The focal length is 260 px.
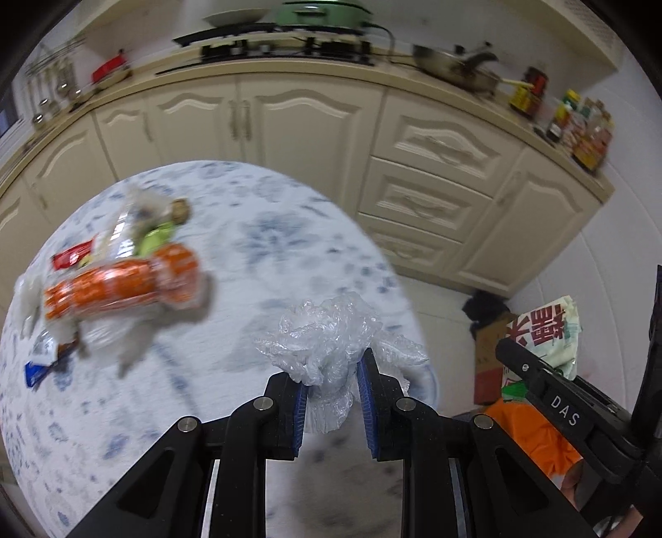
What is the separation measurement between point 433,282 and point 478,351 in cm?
37.1

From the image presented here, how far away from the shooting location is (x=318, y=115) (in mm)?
581

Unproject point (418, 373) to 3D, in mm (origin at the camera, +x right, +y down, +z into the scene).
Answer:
(70, 66, 189)

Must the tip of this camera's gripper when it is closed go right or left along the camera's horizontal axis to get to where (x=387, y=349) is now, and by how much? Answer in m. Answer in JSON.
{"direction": "right", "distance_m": 0.028}

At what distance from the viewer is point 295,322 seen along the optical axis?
0.117 metres

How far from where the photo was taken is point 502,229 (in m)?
0.733

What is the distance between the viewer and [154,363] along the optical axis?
169 mm

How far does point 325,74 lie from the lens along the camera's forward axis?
0.469m

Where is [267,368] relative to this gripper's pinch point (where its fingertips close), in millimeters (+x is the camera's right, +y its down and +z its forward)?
(-47, 24, 51)

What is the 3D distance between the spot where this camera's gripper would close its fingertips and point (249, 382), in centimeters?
8.1

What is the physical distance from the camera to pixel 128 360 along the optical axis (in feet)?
0.544

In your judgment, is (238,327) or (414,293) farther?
(414,293)

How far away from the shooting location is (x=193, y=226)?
24.5 cm

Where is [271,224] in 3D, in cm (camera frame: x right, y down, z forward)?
(-6.1, -6.7, 25.3)

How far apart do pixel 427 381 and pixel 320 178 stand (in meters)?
0.736

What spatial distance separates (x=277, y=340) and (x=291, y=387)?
0.025m

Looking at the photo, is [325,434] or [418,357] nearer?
[418,357]

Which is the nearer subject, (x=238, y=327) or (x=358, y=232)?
(x=238, y=327)

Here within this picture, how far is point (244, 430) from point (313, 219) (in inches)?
8.98

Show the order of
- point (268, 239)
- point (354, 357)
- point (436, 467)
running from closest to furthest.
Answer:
point (436, 467)
point (354, 357)
point (268, 239)

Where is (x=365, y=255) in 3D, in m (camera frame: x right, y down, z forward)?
(0.033, -0.033, 0.243)

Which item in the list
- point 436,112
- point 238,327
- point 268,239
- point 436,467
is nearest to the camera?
point 436,467

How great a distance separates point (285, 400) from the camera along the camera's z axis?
0.082 metres

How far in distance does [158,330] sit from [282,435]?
17.7cm

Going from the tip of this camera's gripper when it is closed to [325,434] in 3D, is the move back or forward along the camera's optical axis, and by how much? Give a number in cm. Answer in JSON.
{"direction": "forward", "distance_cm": 3.0}

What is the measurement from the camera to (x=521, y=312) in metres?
0.902

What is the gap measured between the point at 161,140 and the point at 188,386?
3.255ft
